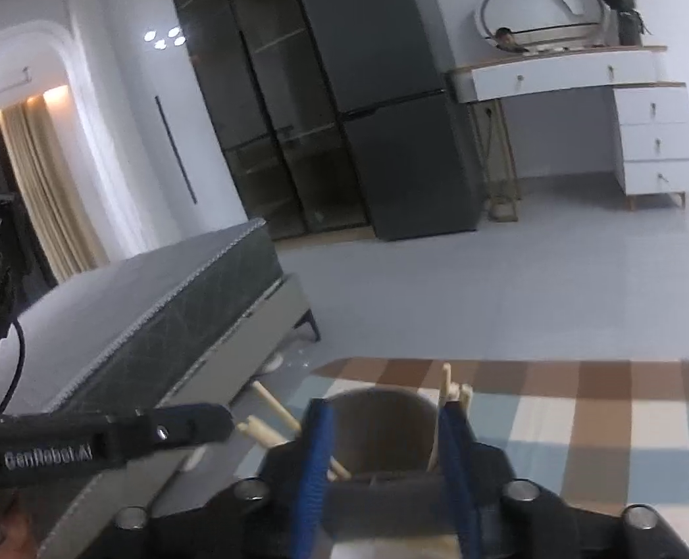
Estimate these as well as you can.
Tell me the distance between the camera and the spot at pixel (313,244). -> approx. 2.27 meters
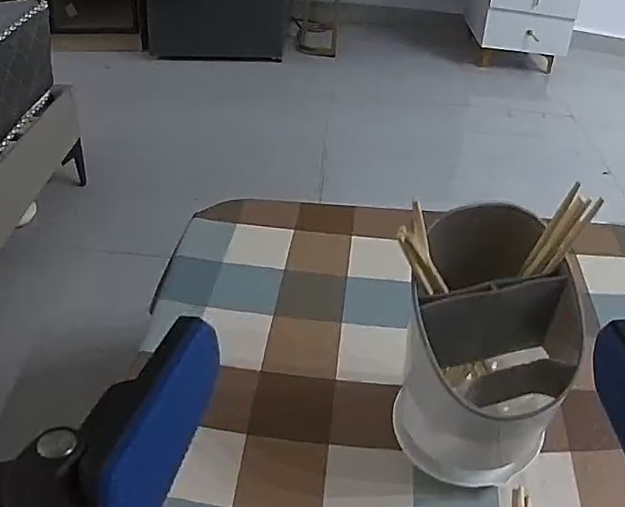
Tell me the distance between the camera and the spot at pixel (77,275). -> approx. 1.04 meters
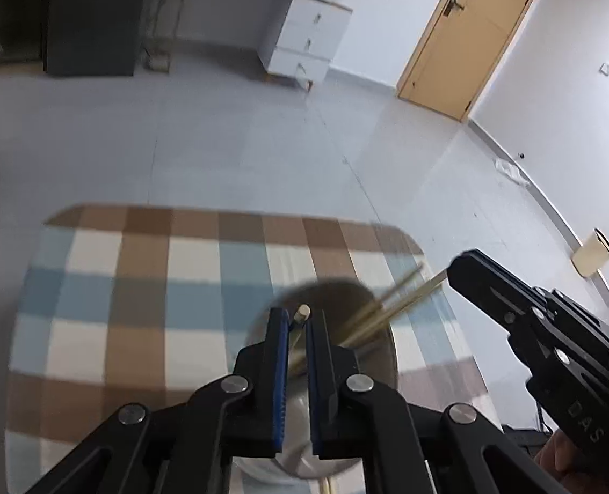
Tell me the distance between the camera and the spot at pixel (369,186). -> approx. 1.34 meters
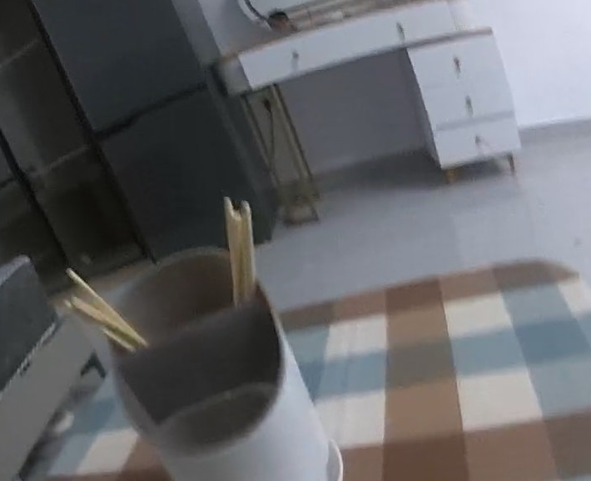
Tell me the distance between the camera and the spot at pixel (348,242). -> approx. 1.76 meters
